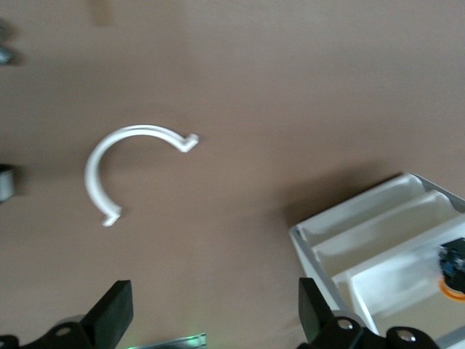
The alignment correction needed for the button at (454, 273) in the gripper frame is 13 in to the right and 4 in down.
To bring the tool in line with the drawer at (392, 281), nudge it right.
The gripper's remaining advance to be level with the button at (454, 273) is 9 in.
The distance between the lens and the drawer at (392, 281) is 16 in.
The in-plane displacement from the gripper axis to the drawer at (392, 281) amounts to 10 in to the right and 4 in down.
